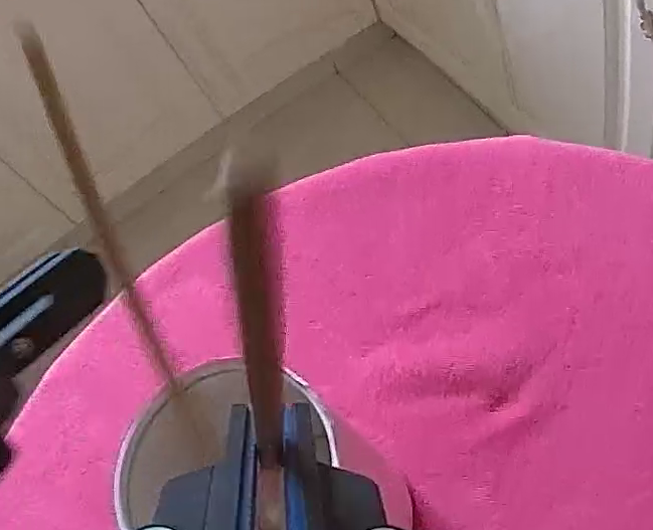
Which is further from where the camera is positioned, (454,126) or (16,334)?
(454,126)

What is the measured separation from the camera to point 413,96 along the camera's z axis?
1.307 m

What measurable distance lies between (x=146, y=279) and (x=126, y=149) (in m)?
0.995

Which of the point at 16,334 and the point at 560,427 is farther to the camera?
the point at 560,427

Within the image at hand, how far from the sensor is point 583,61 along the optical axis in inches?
28.60

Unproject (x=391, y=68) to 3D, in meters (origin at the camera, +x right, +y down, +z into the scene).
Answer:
(0.153, -0.444, 1.364)

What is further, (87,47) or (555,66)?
(87,47)

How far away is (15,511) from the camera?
320mm

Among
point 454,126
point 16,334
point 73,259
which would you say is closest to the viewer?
point 16,334

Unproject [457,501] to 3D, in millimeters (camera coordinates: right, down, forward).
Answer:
(58, 102, 252)

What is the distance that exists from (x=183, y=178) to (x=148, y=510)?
127.9cm

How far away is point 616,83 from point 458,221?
0.502 m

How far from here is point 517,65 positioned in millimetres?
920

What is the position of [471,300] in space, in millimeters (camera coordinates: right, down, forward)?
(70, 17, 296)

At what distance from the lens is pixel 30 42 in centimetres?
98.8

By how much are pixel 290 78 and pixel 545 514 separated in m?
1.253

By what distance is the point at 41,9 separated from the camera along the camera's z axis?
3.176 feet

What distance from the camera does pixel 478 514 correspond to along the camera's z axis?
24.6 cm

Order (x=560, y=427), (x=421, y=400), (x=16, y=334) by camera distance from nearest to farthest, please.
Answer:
(x=16, y=334), (x=560, y=427), (x=421, y=400)

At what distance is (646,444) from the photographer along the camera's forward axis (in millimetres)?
236

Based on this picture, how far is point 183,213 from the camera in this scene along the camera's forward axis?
4.464 feet

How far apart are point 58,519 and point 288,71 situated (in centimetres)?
118.8

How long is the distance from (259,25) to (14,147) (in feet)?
1.853
